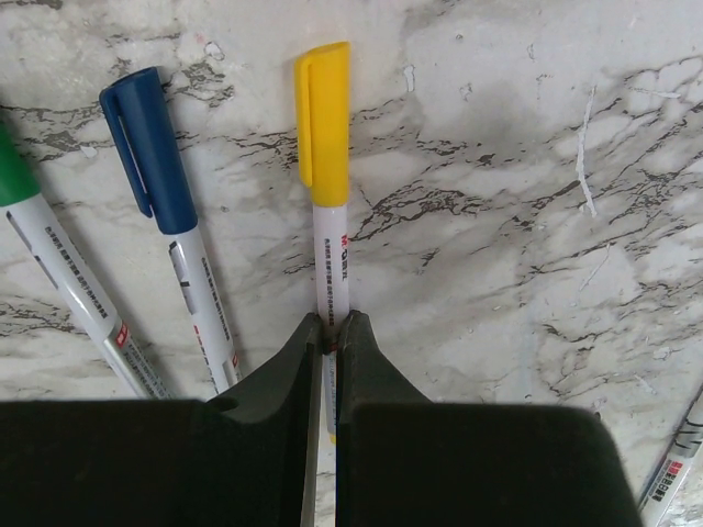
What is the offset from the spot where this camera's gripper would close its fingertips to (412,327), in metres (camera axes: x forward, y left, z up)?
(0.010, -0.028, -0.003)

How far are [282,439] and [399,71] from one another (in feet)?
0.337

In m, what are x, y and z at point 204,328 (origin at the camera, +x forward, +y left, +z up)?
(0.135, 0.047, -0.019)

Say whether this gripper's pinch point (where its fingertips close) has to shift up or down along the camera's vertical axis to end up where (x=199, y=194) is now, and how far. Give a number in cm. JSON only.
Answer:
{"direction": "up", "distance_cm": 4.0}

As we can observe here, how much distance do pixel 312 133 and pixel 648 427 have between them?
212mm

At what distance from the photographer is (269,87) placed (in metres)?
0.115

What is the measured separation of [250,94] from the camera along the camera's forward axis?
0.115 metres

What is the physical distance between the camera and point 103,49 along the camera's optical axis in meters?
0.106

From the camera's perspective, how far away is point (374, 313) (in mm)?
153

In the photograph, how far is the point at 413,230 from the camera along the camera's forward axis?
140 millimetres

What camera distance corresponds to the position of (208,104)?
0.376 feet

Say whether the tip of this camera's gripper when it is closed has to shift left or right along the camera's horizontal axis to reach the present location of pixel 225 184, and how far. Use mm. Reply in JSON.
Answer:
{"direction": "left", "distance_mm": 31}

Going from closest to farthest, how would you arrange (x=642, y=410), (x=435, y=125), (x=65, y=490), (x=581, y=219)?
(x=65, y=490) → (x=435, y=125) → (x=581, y=219) → (x=642, y=410)

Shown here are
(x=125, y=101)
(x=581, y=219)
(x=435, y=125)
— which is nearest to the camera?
(x=125, y=101)

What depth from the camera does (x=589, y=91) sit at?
0.418ft

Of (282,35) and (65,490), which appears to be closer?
(65,490)

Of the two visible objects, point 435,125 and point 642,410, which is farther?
point 642,410

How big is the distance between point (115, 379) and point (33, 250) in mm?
56

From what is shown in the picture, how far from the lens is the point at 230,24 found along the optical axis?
0.351 ft

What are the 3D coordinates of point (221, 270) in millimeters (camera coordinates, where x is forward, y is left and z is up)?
(138, 43, 0)

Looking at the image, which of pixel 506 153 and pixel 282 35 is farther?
pixel 506 153

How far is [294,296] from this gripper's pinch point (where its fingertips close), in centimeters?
1.6

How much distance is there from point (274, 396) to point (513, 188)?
10.2cm

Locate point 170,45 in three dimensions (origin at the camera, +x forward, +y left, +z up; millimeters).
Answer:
(107, 46, 56)

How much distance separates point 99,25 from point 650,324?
8.40 inches

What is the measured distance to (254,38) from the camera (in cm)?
10.9

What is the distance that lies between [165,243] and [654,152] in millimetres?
159
